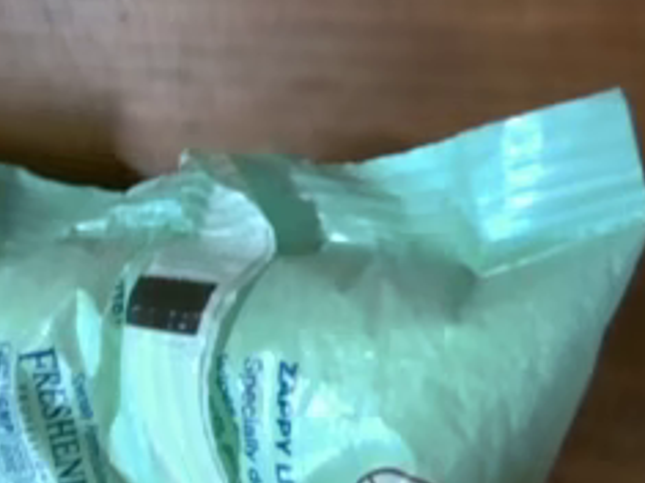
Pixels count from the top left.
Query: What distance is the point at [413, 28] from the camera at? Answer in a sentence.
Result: The range from the camera to the point at [413, 28] is 93mm.
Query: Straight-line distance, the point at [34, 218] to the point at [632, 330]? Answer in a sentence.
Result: The Euclidean distance from the point at [34, 218] to the point at [632, 330] measures 68mm.
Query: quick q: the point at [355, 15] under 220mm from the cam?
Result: Yes.
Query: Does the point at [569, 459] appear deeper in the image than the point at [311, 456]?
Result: Yes.
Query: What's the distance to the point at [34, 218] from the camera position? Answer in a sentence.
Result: Seen from the camera, the point at [34, 218] lies at a depth of 105mm.
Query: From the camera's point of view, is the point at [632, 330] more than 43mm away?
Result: Yes.
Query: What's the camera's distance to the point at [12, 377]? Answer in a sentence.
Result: The distance between the lens and the point at [12, 377] is 90mm.
